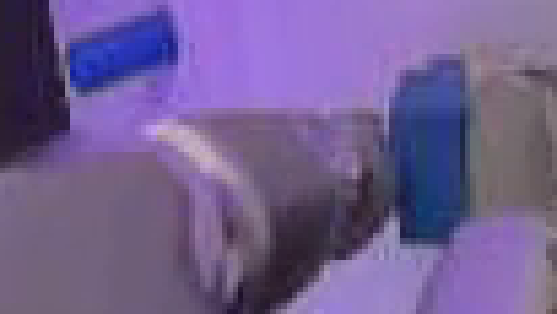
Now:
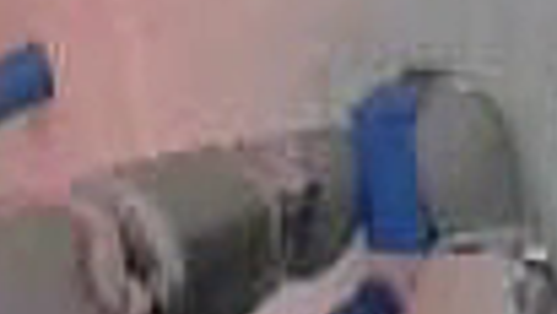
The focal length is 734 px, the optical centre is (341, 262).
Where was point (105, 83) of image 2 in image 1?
[229, 56]
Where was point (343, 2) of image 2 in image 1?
[469, 7]
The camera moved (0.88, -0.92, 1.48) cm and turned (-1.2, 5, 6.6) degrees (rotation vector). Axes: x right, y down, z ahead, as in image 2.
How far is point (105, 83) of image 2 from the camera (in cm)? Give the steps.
Same point in image 1: (229, 56)
Lens distortion: too large to triangulate
Depth ≈ 21.9 cm
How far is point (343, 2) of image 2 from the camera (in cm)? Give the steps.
Same point in image 1: (469, 7)
Lens distortion: too large to triangulate
Depth ≈ 14.6 cm
